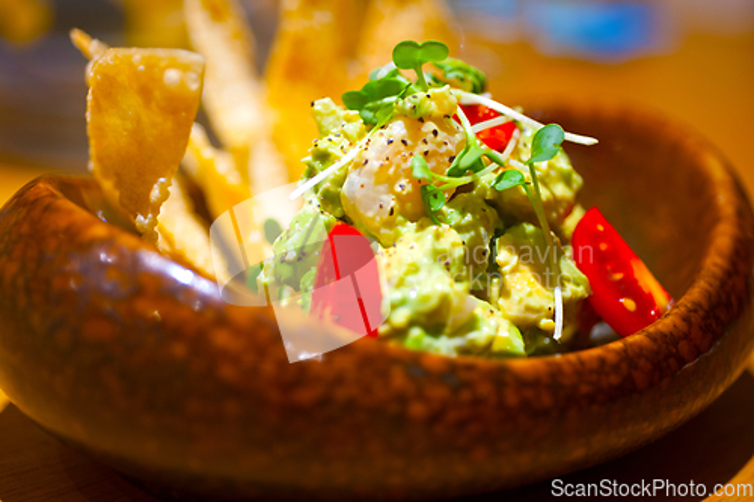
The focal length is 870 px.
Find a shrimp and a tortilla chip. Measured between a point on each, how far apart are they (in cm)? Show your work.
Shrimp: pixel (394, 177), depth ≈ 22.3 cm
Tortilla chip: pixel (139, 124), depth ≈ 23.2 cm
Gap in the image plane ≈ 7.0 cm
Depth gap = 23.2 - 22.3 = 0.9 cm
Straight-line distance = √(gap in the image plane² + depth gap²) = √(7.0² + 0.9²) = 7.1 cm
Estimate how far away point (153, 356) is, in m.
0.17
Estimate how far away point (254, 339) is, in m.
0.17
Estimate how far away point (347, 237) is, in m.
0.23
